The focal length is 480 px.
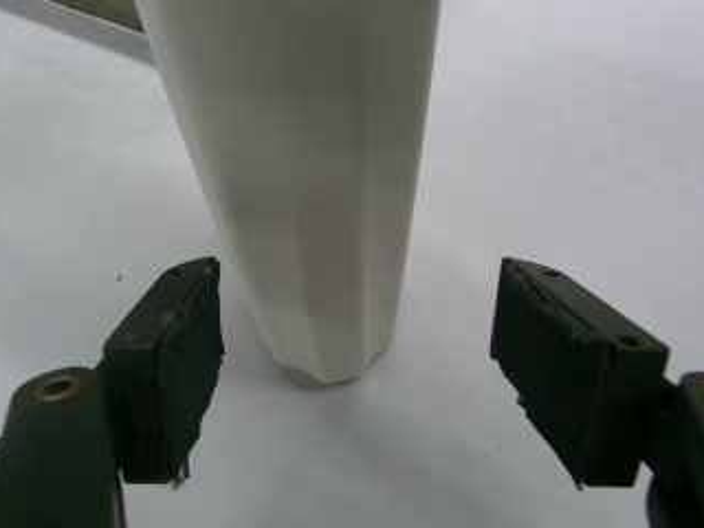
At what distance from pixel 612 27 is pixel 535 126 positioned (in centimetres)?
9.3

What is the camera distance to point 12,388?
16.1 cm

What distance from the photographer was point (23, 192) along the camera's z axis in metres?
0.209

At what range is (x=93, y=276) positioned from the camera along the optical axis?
185 mm

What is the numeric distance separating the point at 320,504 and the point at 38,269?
0.478 feet

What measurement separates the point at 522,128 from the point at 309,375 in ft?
0.492

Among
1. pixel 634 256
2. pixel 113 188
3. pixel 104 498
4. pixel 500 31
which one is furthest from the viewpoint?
pixel 500 31

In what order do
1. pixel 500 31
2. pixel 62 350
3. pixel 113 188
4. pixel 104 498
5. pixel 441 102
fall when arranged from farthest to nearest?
1. pixel 500 31
2. pixel 441 102
3. pixel 113 188
4. pixel 62 350
5. pixel 104 498

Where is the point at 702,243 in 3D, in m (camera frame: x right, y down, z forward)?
(0.133, -0.008, 0.191)

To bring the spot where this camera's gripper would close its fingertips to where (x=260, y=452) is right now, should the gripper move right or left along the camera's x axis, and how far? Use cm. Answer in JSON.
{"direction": "left", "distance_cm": 2.9}

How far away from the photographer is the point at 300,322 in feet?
0.434

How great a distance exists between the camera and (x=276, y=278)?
0.384 ft

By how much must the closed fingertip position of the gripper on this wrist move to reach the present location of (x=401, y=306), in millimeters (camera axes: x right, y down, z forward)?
(18, 9, 65)

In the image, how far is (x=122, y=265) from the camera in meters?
0.188

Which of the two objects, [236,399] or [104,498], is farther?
[236,399]

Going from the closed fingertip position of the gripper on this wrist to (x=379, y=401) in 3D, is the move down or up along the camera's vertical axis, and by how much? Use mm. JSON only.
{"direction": "down", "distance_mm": 39}

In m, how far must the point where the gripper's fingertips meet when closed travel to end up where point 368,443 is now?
0.064

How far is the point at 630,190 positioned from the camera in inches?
8.07

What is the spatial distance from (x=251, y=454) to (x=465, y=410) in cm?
7.0

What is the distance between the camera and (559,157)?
216 millimetres

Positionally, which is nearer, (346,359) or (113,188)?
(346,359)

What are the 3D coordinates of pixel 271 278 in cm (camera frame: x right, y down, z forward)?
(-2.0, 0.3, 11.6)

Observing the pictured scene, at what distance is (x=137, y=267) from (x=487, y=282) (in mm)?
137

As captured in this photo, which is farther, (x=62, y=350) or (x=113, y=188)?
(x=113, y=188)

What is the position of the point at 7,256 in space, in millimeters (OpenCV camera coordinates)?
(-146, -3, 191)

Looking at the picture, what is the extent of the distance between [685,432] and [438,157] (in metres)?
0.167

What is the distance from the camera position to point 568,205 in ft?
0.661
